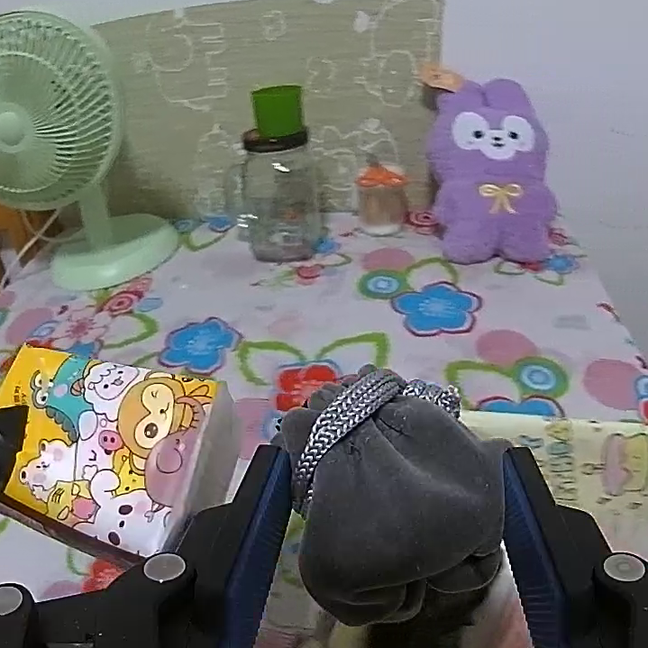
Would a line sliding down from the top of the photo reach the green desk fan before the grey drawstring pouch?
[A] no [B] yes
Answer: B
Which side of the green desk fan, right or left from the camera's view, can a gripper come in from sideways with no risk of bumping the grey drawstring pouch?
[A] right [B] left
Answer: B
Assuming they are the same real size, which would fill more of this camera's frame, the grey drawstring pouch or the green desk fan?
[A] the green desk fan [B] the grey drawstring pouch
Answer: B
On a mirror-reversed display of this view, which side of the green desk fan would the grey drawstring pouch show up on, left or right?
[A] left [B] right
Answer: A
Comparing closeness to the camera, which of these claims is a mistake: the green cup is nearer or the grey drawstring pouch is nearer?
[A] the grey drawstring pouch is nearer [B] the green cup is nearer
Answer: B
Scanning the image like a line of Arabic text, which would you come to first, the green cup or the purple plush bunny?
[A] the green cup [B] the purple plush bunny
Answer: B
